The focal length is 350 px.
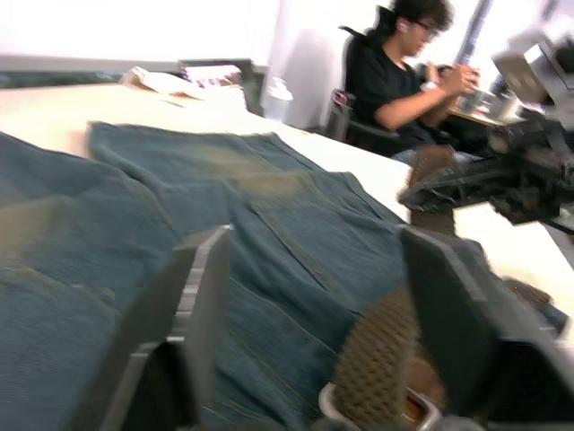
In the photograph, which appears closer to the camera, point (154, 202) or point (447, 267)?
point (447, 267)

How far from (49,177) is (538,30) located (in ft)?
1.182

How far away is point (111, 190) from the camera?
0.293 meters

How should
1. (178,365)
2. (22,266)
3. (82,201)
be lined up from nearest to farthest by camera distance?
1. (178,365)
2. (22,266)
3. (82,201)

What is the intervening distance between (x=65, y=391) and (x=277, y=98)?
3.278 feet

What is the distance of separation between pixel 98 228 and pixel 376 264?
8.94 inches

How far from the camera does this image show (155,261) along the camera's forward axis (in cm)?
24.0

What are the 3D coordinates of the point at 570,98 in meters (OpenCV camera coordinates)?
(0.159, -0.065, 0.193)

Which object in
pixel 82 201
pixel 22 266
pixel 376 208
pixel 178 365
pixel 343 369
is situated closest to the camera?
pixel 178 365

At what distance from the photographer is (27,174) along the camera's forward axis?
28.9 cm

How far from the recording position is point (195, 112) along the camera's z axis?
24.03 inches

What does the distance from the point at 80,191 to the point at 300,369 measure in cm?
22.2

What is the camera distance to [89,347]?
0.586ft

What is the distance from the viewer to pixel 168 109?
1.916 ft

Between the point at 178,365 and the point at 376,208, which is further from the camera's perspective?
the point at 376,208

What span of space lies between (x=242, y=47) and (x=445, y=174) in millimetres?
1057

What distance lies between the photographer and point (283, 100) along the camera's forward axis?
1.063 meters

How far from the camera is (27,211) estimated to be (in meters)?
0.253

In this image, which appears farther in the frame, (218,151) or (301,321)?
(218,151)

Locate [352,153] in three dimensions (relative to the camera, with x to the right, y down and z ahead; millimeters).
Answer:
(121, -110, 638)

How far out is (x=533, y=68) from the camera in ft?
0.634

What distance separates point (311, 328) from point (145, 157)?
26.1cm

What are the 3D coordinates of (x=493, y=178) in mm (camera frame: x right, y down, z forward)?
(130, -23, 217)
